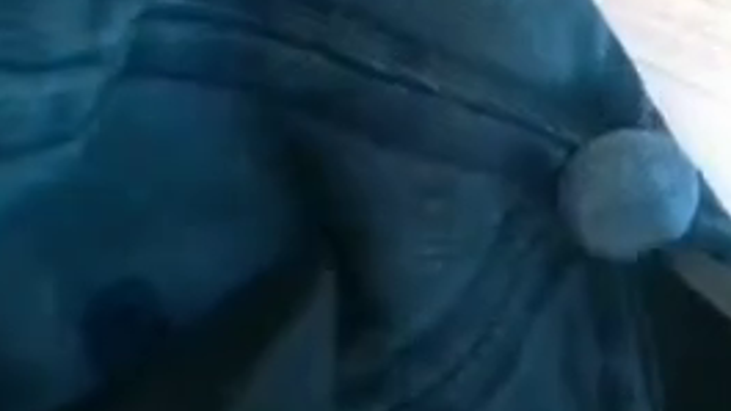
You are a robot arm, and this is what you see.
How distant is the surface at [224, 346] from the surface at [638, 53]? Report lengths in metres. 0.055 metres.
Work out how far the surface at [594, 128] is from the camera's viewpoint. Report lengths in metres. 0.100 metres.
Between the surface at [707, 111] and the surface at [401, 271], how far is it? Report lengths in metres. 0.040 metres.
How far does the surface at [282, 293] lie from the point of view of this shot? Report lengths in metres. 0.089 metres.
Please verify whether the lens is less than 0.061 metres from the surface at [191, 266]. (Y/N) N.
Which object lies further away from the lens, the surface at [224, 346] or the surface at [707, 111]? The surface at [707, 111].
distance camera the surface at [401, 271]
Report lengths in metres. 0.100 metres.
